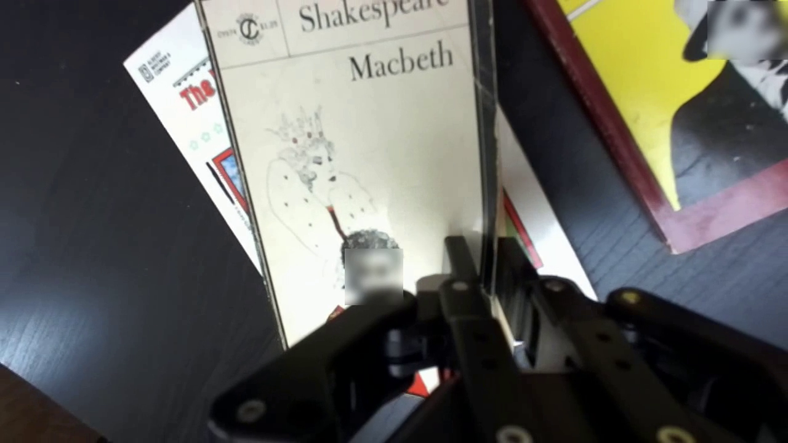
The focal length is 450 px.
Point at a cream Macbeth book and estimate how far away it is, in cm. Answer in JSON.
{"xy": [357, 77], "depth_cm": 17.7}
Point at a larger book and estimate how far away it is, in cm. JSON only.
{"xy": [687, 108], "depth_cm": 16.3}
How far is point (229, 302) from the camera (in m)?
0.239
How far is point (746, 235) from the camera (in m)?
0.180
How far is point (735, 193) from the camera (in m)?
0.166
